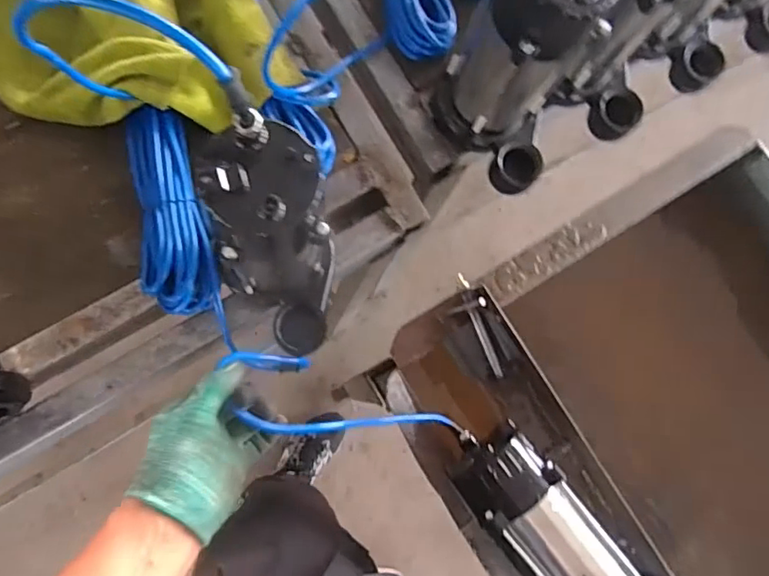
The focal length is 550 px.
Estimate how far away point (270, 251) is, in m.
0.437
